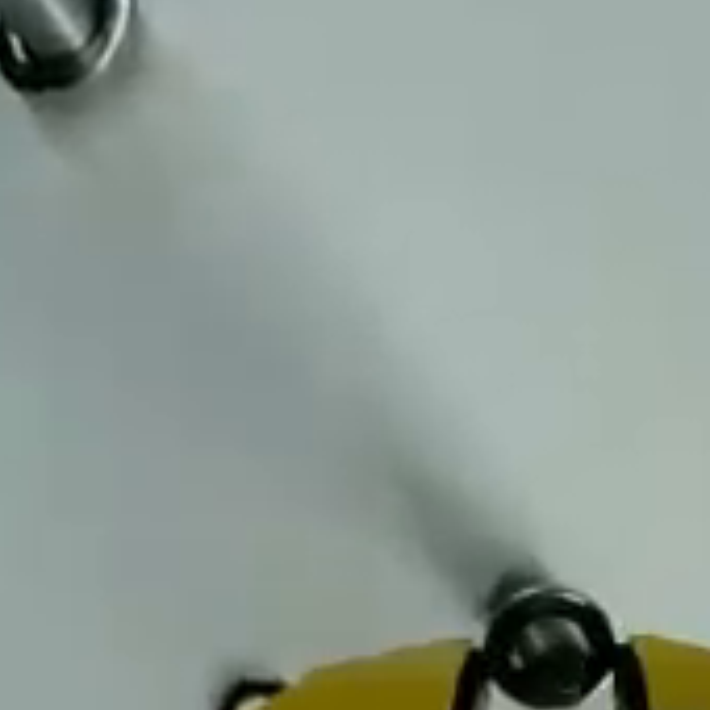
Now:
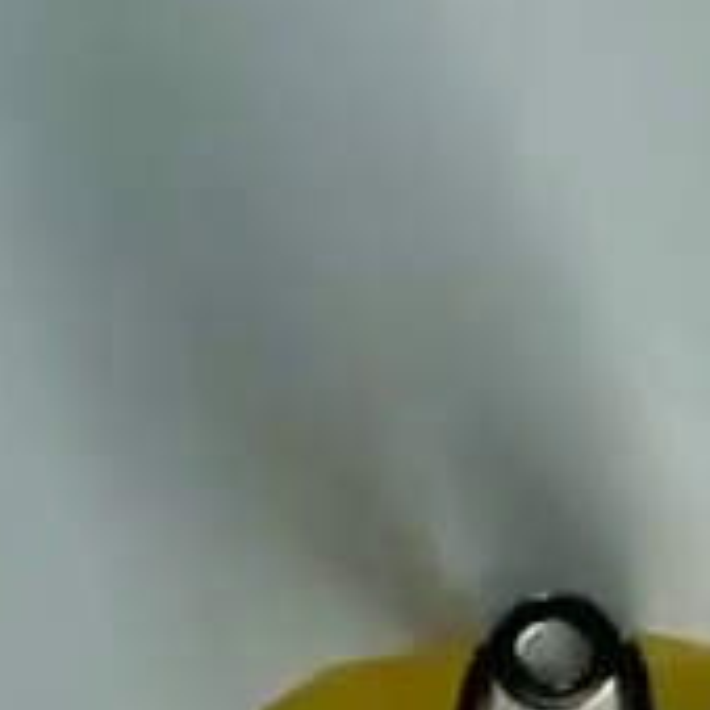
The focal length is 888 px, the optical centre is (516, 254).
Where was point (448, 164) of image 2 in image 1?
[123, 383]
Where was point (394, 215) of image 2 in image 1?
[96, 425]
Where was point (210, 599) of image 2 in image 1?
out of view
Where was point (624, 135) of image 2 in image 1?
[234, 335]
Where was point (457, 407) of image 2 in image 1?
[162, 549]
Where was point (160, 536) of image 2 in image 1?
[1, 673]
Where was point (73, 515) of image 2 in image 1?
out of view
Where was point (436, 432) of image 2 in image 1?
[152, 569]
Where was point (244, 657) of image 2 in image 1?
out of view
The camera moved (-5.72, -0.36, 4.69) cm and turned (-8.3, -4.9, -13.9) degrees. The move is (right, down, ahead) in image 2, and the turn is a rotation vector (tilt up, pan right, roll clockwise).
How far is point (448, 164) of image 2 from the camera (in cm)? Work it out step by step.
Match in image 1: (123, 383)
Lens distortion: too large to triangulate
Depth by eye ≈ 12.8 cm
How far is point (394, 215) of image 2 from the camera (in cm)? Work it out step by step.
Match in image 1: (96, 425)
Lens distortion: too large to triangulate
Depth by eye ≈ 12.7 cm
